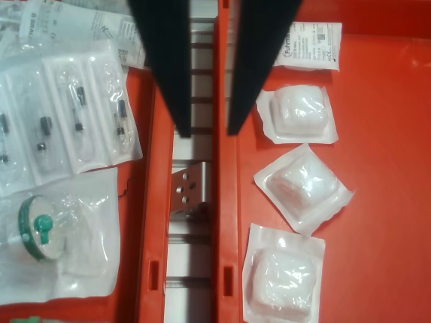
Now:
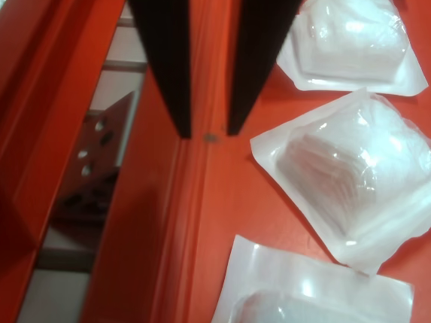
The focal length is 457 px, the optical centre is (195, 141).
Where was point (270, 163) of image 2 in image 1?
[263, 186]
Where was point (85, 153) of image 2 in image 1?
[179, 189]
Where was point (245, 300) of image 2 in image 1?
[258, 252]
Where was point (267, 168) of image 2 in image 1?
[262, 188]
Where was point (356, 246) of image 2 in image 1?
[302, 224]
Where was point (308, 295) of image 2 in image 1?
[282, 246]
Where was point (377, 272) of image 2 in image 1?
[311, 235]
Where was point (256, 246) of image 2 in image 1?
[260, 227]
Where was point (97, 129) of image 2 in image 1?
[184, 177]
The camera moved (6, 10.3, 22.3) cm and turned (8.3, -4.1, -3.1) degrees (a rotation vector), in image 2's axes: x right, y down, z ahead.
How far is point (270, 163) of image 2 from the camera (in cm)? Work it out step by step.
Match in image 1: (263, 186)
Lens distortion: small
Corrected for the turn = (263, 186) rotated by (-8.3, 4.1, 3.1) degrees = (295, 260)
Shift in y = 260 − 163 = 97 px
Pixels from centre = 260 − 141 = 119 px
Depth = (focal length × move down − pixels from centre × move ahead) ÷ shift = (457 × 10.3 − 119 × 22.3) ÷ 97 = (4707.1 − 2653.7) ÷ 97 = 2053.4 ÷ 97 = 21.2 cm
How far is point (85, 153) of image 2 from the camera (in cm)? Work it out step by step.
Match in image 1: (179, 189)
Lens distortion: small
Corrected for the turn = (179, 189) rotated by (-8.3, 4.1, 3.1) degrees = (207, 257)
Shift in x = 207 − 85 = 122 px
Pixels from centre = 207 − 195 = 12 px
Depth = (focal length × move right − pixels from centre × move ahead) ÷ shift = (457 × 6 − 12 × 22.3) ÷ 122 = (2742 − 267.6) ÷ 122 = 2474.4 ÷ 122 = 20.3 cm
